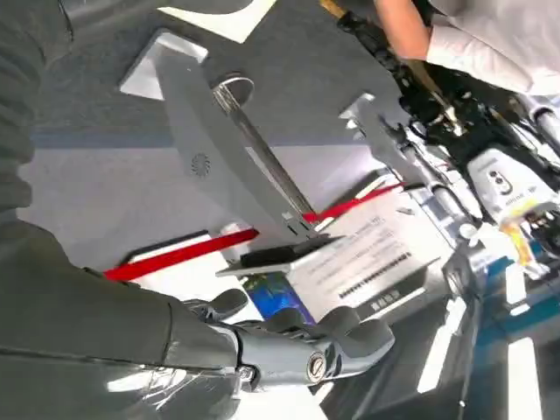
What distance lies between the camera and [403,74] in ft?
7.10

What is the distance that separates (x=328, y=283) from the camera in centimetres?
895.2

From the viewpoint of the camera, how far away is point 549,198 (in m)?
1.74

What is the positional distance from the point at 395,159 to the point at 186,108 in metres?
2.39

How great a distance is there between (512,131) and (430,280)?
690.7 cm

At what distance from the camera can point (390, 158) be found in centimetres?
342.0

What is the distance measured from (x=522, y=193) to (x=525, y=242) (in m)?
0.26

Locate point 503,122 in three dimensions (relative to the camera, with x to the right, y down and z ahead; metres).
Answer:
(1.125, -0.443, 1.868)

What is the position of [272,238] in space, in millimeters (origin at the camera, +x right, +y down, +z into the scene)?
(-26, 101, 1354)

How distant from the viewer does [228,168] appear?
138.8 centimetres

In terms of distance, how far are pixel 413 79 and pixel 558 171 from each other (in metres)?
0.89

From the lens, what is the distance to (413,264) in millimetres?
8258

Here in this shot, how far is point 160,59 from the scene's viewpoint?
4.983 ft

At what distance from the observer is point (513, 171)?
177.8 centimetres

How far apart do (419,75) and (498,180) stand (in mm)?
751

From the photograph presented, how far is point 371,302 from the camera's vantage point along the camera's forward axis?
28.293 ft

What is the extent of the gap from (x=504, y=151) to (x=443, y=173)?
1.263 ft

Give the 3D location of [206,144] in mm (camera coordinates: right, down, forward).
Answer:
(-277, -245, 1432)
